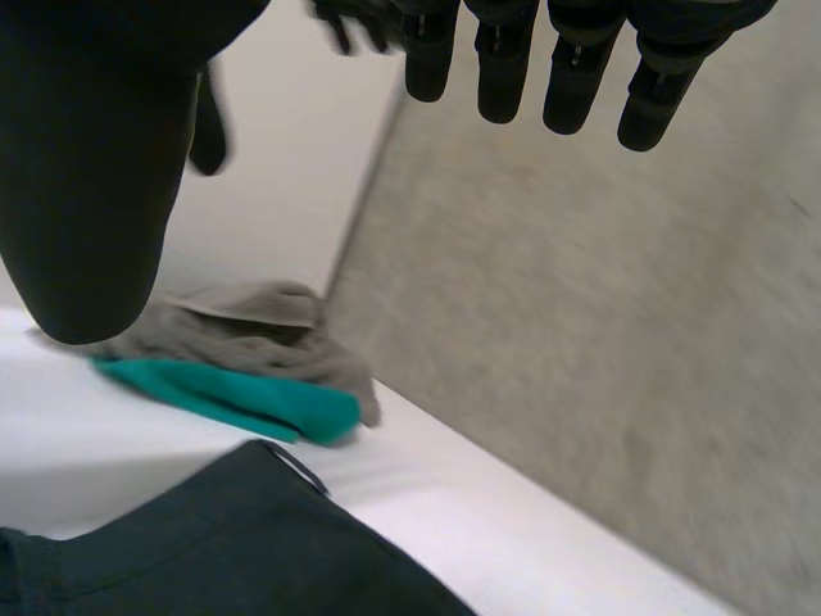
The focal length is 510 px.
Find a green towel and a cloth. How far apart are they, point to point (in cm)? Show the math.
Green towel: pixel (284, 410), depth ~ 52.8 cm
Cloth: pixel (252, 327), depth ~ 57.6 cm
Difference across the image ~ 9.6 cm
Depth difference = 57.6 - 52.8 = 4.8 cm
Distance = sqrt(difference across the image**2 + depth difference**2) = sqrt(9.6**2 + 4.8**2) = 10.7 cm
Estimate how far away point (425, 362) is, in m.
0.82
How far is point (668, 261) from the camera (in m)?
0.61
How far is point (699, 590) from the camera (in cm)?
55.2
